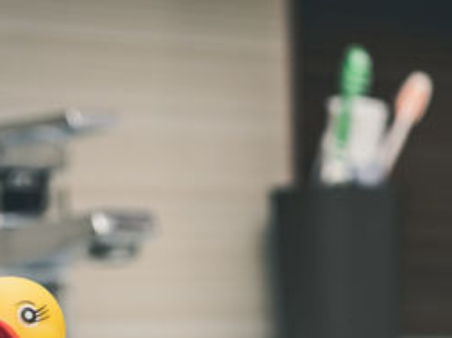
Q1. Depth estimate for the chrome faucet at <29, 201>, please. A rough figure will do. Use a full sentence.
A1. The camera sees the chrome faucet at <29, 201> at a depth of 68 cm.

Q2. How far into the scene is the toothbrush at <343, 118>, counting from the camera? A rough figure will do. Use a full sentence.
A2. The camera sees the toothbrush at <343, 118> at a depth of 72 cm.

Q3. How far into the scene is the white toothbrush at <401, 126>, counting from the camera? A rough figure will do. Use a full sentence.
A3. The camera is separated from the white toothbrush at <401, 126> by 76 cm.

